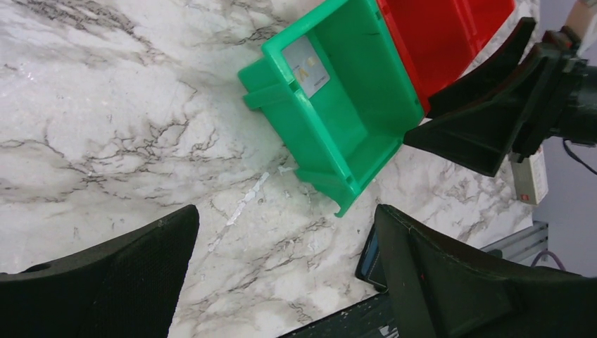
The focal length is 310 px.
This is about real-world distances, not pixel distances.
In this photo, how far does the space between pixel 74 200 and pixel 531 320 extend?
26.0cm

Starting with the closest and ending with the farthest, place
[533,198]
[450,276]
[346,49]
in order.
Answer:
1. [450,276]
2. [346,49]
3. [533,198]

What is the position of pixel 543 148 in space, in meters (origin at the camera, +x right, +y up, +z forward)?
(0.521, 0.052, 0.649)

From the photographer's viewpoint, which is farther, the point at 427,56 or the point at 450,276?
the point at 427,56

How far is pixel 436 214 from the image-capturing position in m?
0.461

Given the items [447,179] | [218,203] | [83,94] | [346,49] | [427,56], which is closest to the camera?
[83,94]

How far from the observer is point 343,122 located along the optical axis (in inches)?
13.70

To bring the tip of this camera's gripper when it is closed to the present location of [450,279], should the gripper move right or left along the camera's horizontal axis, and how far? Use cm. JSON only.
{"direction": "right", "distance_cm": 4.5}

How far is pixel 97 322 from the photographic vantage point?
0.243 feet

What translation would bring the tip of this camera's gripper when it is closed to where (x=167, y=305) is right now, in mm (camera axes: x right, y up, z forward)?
(-43, -31, -36)

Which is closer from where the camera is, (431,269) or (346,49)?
(431,269)

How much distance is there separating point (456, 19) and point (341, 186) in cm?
23.5

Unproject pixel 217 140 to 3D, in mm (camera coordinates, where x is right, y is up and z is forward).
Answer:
(-74, 29, 270)

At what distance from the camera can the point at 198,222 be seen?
0.149 meters

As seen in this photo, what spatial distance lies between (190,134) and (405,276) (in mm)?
209

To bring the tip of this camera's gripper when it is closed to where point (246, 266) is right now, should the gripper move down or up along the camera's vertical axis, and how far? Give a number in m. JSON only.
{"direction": "down", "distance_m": 0.072}

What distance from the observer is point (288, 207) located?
31.5cm

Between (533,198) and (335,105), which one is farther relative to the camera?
(533,198)

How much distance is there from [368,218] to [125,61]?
0.299 metres

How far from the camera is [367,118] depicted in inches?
13.90

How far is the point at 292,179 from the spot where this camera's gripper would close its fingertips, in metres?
0.166

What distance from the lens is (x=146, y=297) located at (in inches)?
3.84

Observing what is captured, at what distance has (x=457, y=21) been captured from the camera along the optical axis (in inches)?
13.06

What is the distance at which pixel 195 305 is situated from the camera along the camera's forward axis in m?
0.268

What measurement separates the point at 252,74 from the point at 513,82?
0.195 metres

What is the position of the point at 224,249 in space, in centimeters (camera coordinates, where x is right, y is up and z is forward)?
(-7.1, -7.0, 28.0)

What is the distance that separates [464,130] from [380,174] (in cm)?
14.6
